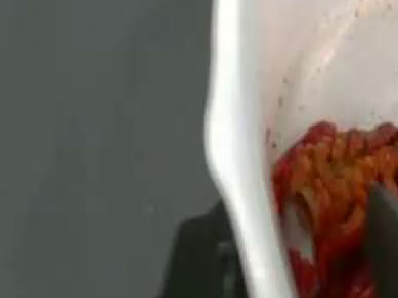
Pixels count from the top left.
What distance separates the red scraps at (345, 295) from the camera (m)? approx. 0.142 meters
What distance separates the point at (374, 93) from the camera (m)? approx. 0.186 meters
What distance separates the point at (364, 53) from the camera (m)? approx. 0.190 meters
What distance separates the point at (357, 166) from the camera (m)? approx. 0.146 meters
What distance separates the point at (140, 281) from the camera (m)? approx. 0.170 meters
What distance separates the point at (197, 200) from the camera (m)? approx. 0.182 meters
